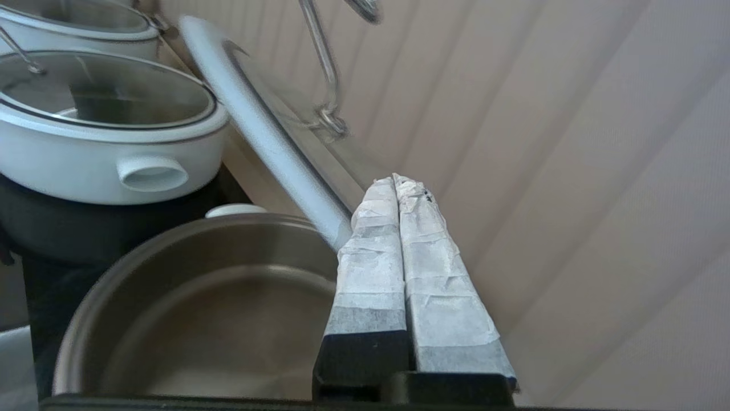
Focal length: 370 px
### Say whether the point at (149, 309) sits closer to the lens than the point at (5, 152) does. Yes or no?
yes

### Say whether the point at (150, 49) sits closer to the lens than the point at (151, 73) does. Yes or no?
no

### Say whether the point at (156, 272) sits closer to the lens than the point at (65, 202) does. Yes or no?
yes

